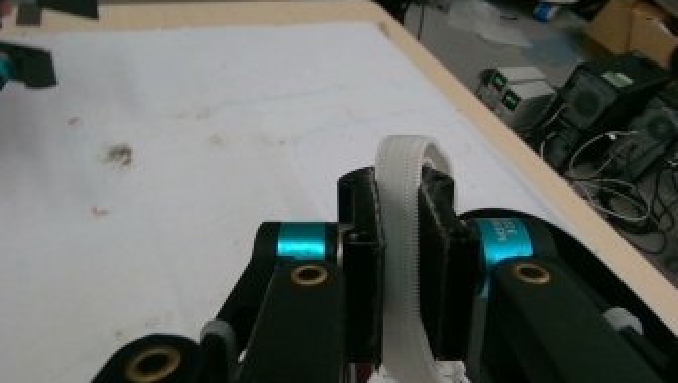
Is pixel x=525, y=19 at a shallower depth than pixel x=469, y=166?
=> Nope.
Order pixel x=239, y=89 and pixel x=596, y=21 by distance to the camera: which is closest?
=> Looks like pixel x=239, y=89.
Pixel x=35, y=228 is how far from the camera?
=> Somewhere near 28.0 centimeters.
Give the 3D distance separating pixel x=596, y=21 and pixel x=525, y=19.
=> Best guess: 39.9 centimeters.
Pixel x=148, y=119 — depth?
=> Somewhere near 36.9 centimeters.
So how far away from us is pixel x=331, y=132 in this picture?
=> Its depth is about 40.9 centimeters.
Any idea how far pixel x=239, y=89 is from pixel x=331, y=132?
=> 10.0 centimeters
